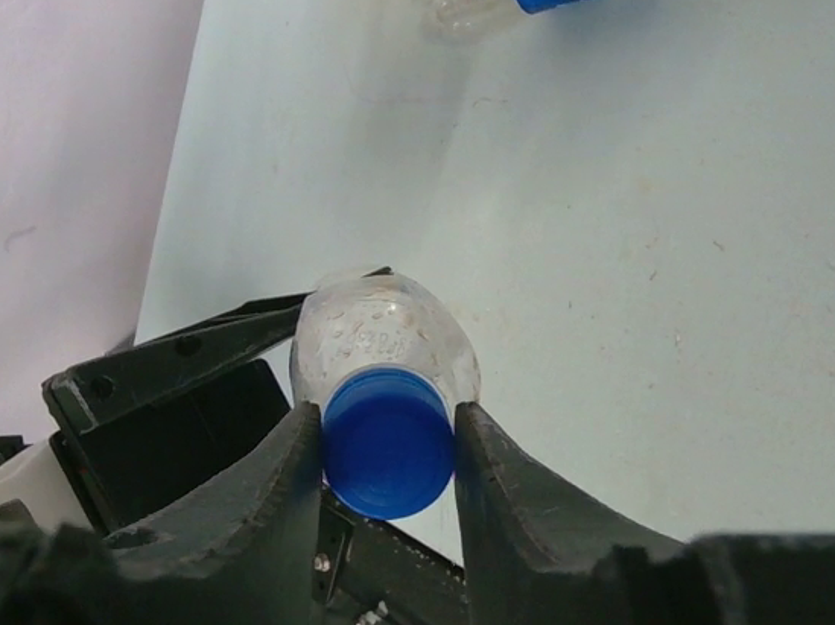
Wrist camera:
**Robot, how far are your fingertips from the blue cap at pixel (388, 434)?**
Roughly 0.7 inches.

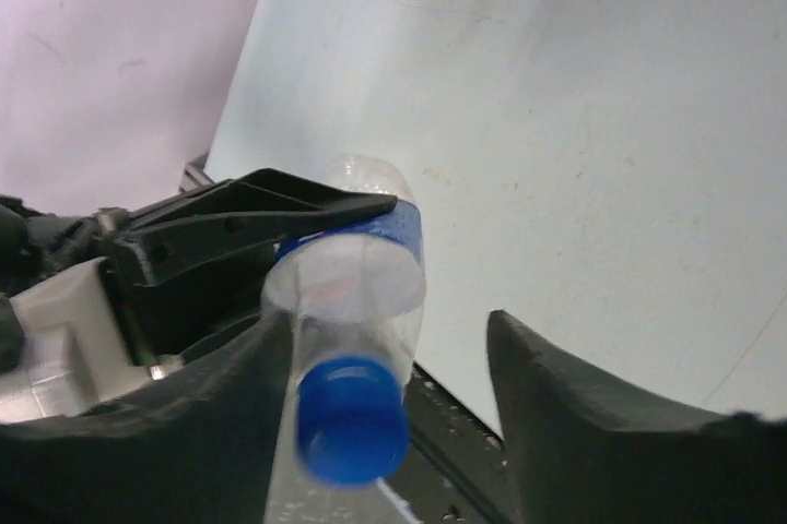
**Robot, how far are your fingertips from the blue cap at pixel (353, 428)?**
Roughly 1.6 inches.

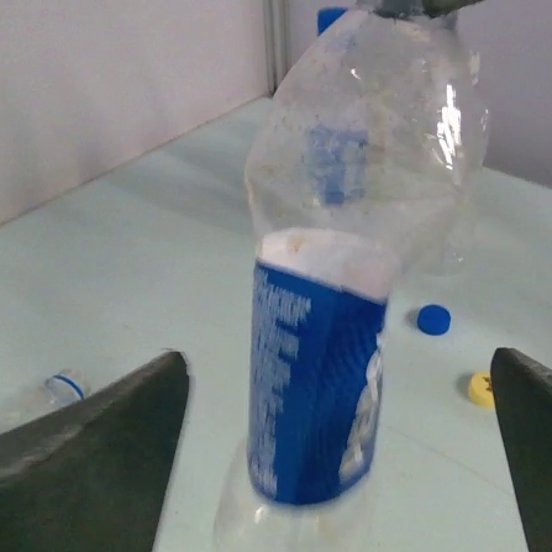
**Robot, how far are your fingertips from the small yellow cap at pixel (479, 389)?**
Roughly 12.0 inches.

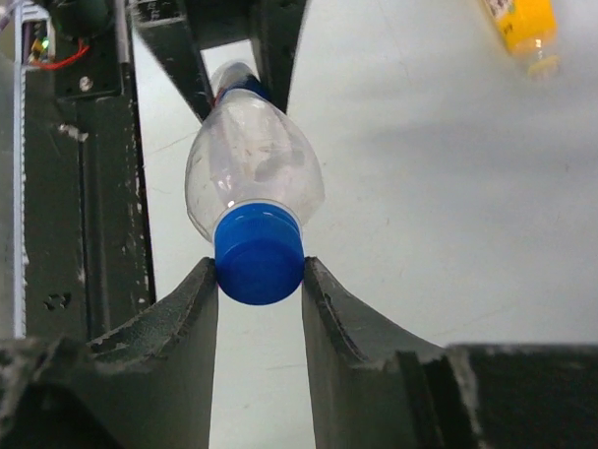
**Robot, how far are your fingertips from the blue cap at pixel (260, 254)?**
Roughly 0.8 inches.

